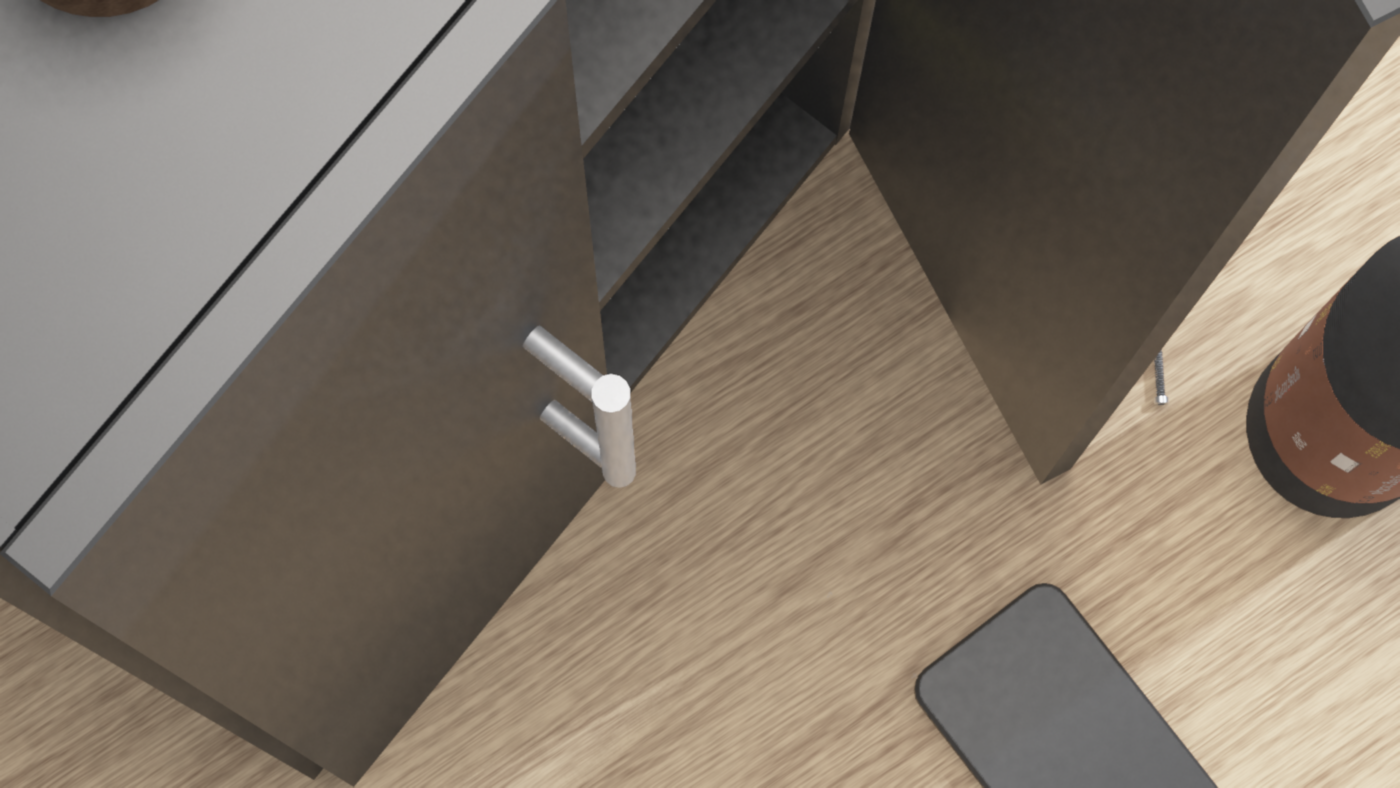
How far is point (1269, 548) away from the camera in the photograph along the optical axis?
4.040ft

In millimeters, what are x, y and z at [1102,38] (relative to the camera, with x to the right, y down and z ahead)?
(111, -98, 842)

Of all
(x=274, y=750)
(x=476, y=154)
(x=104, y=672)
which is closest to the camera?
(x=476, y=154)

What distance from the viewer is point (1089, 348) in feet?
3.398

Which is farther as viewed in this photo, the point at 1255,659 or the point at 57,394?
the point at 1255,659

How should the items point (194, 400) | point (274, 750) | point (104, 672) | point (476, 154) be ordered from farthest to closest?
1. point (104, 672)
2. point (274, 750)
3. point (476, 154)
4. point (194, 400)

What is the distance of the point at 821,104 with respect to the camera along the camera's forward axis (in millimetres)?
1226

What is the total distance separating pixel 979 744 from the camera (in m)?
1.207

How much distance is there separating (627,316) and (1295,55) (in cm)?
56.1

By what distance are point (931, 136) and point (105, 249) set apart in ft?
1.720

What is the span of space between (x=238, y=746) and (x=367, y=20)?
0.620 meters

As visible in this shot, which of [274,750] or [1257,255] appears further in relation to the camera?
[1257,255]

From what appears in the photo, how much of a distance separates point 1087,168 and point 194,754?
0.479m

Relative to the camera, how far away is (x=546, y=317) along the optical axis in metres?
0.882

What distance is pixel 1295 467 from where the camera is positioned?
1.189m

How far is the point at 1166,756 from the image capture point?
3.959 feet

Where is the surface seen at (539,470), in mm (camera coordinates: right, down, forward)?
(-56, 27, 1065)

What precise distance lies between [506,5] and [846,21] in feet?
1.570

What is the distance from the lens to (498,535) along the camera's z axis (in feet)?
3.562

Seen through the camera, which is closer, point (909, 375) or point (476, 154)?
point (476, 154)

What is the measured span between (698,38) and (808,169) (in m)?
0.201

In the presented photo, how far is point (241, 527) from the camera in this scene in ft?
2.387

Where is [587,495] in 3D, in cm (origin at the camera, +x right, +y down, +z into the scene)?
(-4.5, 4.1, 121.6)
